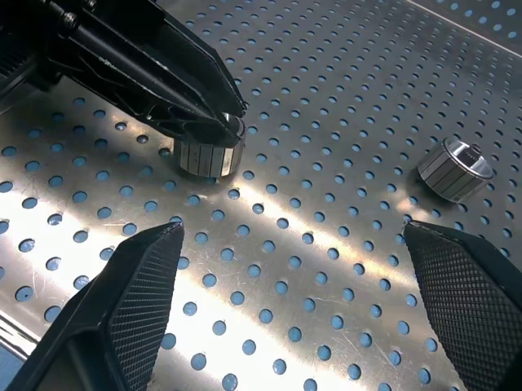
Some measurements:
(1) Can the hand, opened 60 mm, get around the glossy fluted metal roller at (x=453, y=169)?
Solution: Yes.
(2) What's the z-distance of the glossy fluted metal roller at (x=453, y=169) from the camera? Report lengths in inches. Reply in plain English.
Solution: In this image, the depth of the glossy fluted metal roller at (x=453, y=169) is roughly 8 in.
